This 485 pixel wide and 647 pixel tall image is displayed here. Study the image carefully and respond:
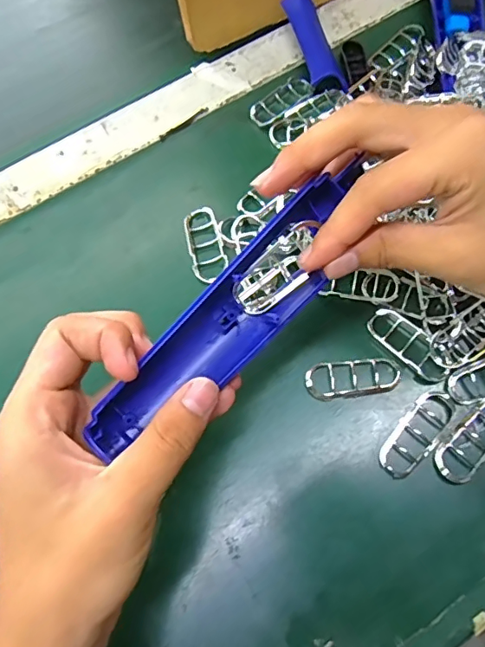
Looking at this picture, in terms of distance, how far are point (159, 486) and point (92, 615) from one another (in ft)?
0.16

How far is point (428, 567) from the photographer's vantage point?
26.5 cm

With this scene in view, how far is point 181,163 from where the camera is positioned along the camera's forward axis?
0.36 meters

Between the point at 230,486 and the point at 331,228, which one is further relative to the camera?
the point at 230,486

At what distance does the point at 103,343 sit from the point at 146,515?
2.64 inches

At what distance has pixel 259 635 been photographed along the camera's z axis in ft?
0.86

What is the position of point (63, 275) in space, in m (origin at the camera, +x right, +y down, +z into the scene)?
(-0.113, -0.031, 0.334)

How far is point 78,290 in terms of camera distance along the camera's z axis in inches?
13.01

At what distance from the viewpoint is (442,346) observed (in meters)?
0.29

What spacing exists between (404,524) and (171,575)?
123 mm

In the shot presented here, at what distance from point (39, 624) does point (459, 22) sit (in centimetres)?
43.0

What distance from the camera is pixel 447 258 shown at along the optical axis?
0.697 ft

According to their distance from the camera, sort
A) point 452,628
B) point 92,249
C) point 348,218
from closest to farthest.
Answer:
point 348,218, point 452,628, point 92,249

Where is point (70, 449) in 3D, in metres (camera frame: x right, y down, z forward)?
(-0.064, 0.047, 0.199)

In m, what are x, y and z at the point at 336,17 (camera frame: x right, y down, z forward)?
(0.074, -0.239, 0.392)

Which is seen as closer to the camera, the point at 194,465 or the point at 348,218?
the point at 348,218

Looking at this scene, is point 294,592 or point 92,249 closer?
point 294,592

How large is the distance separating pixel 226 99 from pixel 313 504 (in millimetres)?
281

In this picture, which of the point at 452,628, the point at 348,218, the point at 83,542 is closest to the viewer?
the point at 83,542

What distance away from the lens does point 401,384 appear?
29.2cm

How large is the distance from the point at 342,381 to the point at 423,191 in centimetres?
12.7

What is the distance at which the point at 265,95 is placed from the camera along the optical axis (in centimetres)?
36.7

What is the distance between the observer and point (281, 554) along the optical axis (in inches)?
10.68
